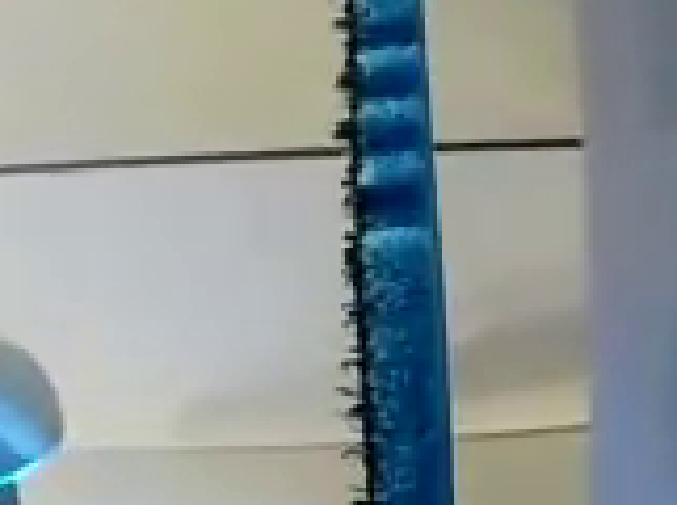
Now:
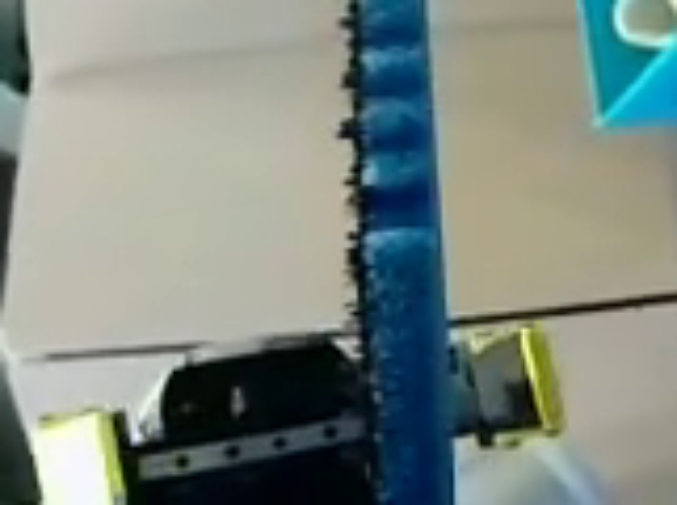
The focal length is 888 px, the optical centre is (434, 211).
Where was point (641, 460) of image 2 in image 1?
[545, 303]
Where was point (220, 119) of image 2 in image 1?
out of view
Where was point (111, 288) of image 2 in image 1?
[25, 103]
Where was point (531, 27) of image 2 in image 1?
out of view
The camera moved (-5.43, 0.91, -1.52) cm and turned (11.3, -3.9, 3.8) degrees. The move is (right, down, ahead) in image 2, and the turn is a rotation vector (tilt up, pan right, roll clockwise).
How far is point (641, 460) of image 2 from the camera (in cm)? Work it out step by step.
In image 1: (545, 303)
Lens distortion: too large to triangulate
Depth ≈ 180.4 cm
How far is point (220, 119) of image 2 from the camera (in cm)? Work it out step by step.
In image 1: out of view, so can't triangulate
Depth ≈ 186.3 cm
